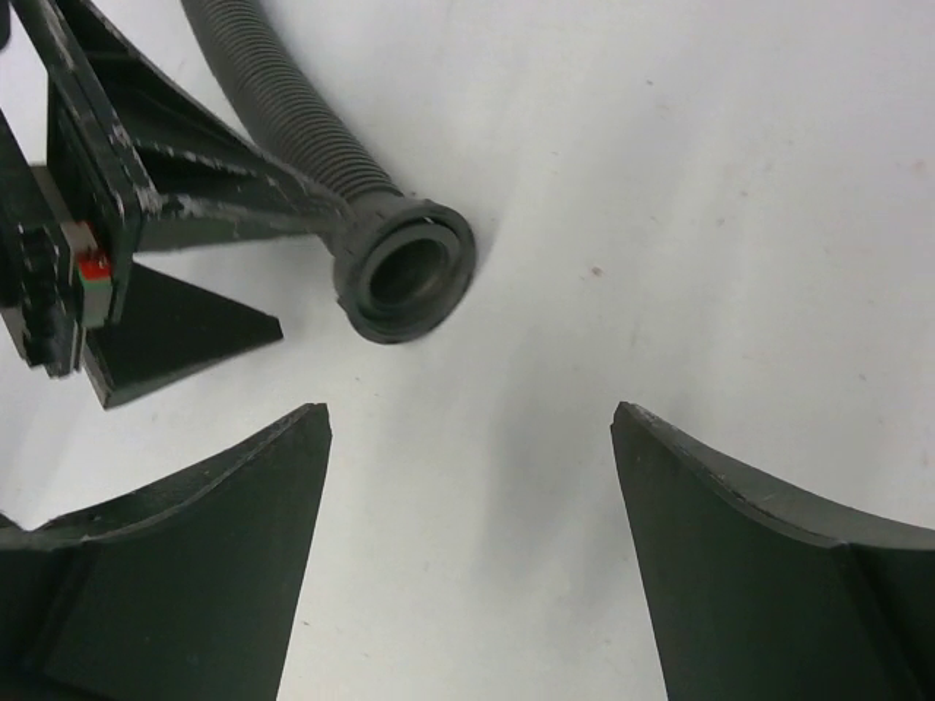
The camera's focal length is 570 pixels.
The estimated depth of the black ribbed hose at pixel column 406, row 254 from the camera is 0.250 meters.
With respect to the fingers, the black ribbed hose at pixel column 406, row 254 is located on the left.
